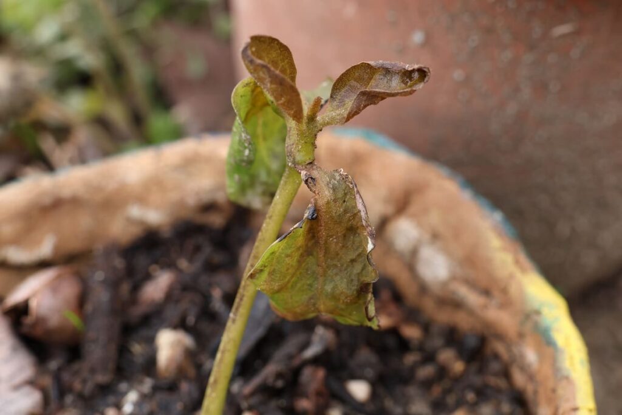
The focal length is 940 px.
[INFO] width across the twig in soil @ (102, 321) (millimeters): 10
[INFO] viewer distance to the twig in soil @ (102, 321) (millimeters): 254
